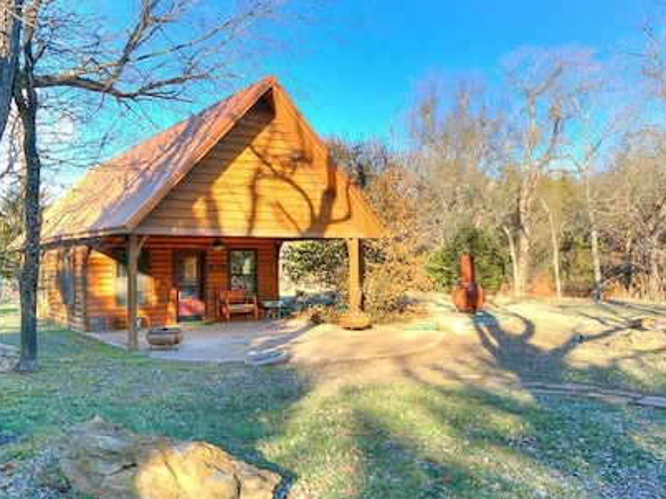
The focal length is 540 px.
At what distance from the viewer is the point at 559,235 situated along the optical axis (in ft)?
87.9

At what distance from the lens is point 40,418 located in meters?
5.13

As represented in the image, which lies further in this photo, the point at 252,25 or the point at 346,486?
the point at 252,25

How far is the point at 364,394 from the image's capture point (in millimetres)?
6900

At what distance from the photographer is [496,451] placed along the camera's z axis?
4.92 m

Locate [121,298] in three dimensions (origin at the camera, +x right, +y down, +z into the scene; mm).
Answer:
(-5438, 1249, 13204)

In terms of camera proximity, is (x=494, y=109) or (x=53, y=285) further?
(x=494, y=109)

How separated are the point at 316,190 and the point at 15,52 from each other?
9005mm

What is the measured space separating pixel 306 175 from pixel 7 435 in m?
9.39

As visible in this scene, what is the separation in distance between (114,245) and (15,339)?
9.97 ft

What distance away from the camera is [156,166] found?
36.7ft

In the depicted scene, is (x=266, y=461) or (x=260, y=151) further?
(x=260, y=151)

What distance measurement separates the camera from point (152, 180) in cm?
1050

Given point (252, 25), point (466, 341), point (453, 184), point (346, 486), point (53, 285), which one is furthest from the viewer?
point (453, 184)

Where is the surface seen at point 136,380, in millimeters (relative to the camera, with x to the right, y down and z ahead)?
(-2818, 1877, 7377)

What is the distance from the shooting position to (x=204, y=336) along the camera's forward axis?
11870mm

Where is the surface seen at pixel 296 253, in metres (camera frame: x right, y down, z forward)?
(-1.21, 0.13, 17.07)

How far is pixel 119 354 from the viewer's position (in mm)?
9590

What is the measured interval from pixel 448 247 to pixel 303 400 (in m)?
17.5

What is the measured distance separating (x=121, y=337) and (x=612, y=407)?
9.47 meters

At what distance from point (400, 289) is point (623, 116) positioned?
13212 millimetres

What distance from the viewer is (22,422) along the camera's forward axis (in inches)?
195

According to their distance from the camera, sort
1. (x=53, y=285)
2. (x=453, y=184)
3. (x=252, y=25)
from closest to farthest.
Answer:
(x=252, y=25), (x=53, y=285), (x=453, y=184)
